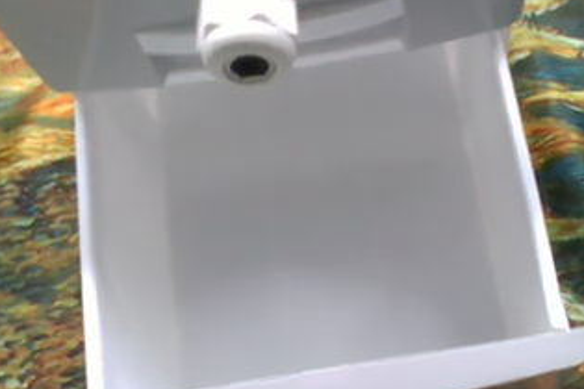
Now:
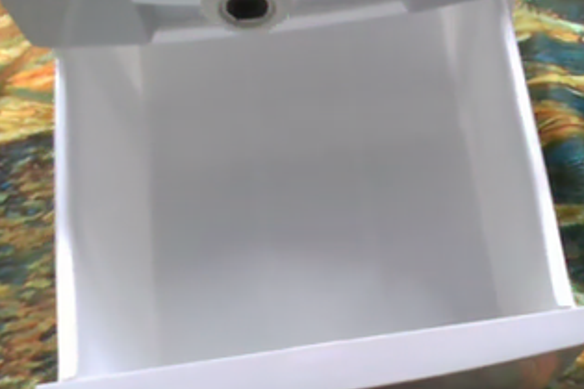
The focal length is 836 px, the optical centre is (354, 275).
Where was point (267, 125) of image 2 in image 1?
[279, 146]
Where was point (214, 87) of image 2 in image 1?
[227, 111]
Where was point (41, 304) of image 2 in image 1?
[69, 323]
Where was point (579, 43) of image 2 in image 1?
[578, 59]
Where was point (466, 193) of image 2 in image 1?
[470, 209]
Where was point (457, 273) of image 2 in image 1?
[462, 287]
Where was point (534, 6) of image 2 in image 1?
[534, 23]
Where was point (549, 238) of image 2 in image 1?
[544, 263]
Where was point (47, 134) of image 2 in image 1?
[69, 160]
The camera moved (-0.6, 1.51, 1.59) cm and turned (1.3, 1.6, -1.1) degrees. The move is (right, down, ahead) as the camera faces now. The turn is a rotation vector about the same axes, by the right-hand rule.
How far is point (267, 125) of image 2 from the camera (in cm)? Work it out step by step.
Match in image 1: (279, 146)
Lens distortion: small
Without the rotation = (279, 146) rotated by (-1.3, -1.6, 1.1) degrees = (258, 163)
Disparity in y = 163 - 125 = 38 px
Pixels from centre = 163 - 275 = -112 px
Depth = (focal length * move down - pixels from centre * move ahead) / disparity = (836 * 1.51 - (-112) * 1.59) / 38 = (1262.36 - (-178.08)) / 38 = 1440.44 / 38 = 37.9 cm
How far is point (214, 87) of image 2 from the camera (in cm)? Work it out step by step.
Match in image 1: (227, 111)
Lens distortion: small
Without the rotation = (227, 111) rotated by (-1.3, -1.6, 1.1) degrees = (207, 127)
Disparity in y = 127 - 87 = 40 px
Pixels from centre = 127 - 275 = -148 px
Depth = (focal length * move down - pixels from centre * move ahead) / disparity = (836 * 1.51 - (-148) * 1.59) / 40 = (1262.36 - (-235.32)) / 40 = 1497.68 / 40 = 37.4 cm
